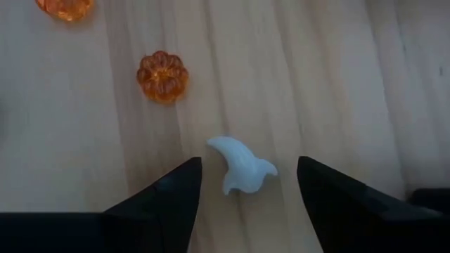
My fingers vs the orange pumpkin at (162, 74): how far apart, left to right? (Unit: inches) left: 1.6
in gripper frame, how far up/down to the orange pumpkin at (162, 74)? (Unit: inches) up: 1.6
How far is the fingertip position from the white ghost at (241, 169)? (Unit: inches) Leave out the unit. 0.2
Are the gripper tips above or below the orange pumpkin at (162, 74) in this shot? below
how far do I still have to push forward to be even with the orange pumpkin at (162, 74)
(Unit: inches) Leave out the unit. 0.4
